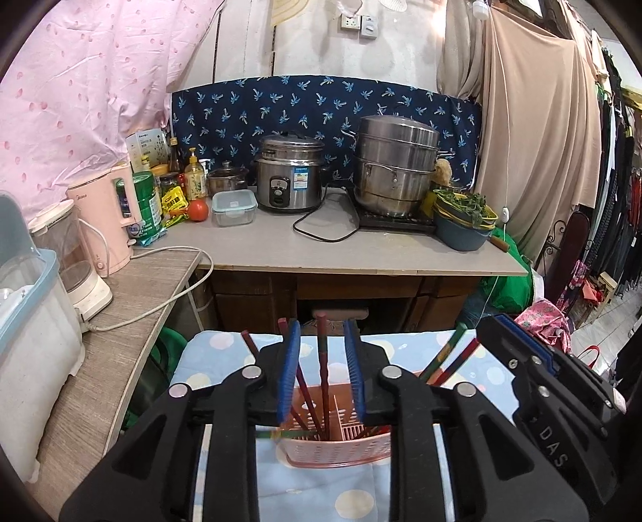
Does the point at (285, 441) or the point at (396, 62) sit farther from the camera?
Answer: the point at (396, 62)
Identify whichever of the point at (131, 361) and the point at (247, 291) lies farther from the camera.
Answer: the point at (247, 291)
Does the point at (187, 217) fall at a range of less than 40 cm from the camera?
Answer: no
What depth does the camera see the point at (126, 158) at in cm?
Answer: approximately 66.5 cm
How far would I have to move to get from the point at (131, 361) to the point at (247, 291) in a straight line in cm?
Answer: approximately 50.4 cm
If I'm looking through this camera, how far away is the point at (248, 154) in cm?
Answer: approximately 100.8 cm
